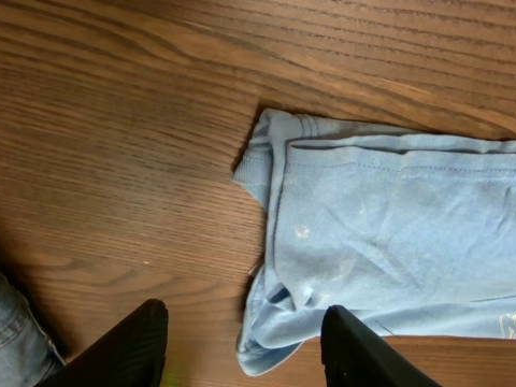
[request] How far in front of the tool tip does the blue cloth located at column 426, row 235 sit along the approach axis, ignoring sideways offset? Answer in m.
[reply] 0.128
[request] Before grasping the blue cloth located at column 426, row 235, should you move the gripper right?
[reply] yes
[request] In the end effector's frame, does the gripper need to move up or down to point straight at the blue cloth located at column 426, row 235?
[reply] down
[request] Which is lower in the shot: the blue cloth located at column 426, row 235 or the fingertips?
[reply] the fingertips
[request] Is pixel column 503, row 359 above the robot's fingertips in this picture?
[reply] no
